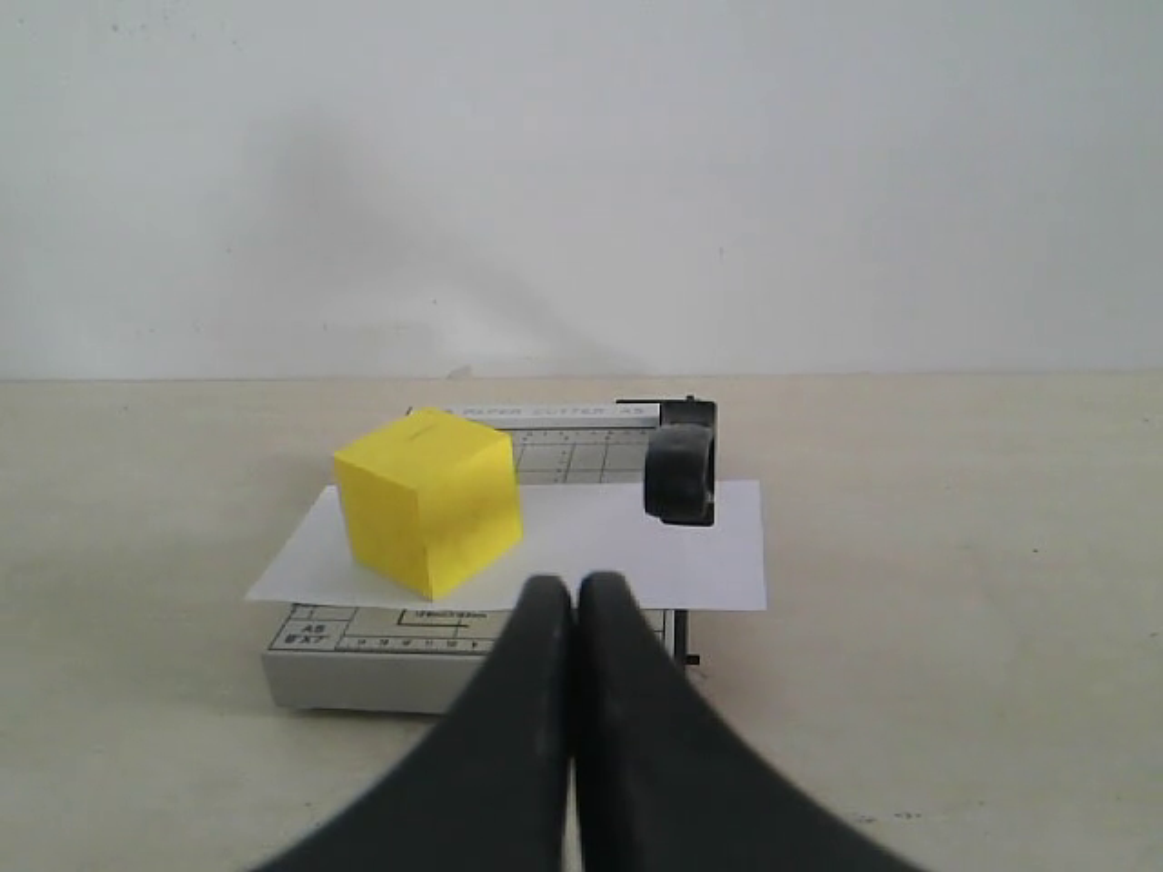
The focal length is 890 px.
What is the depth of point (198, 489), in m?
0.61
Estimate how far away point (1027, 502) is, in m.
0.51
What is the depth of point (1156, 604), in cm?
42.9
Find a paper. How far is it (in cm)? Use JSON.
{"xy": [584, 527], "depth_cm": 45.7}
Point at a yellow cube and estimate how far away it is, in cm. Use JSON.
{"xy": [429, 500], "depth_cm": 39.3}
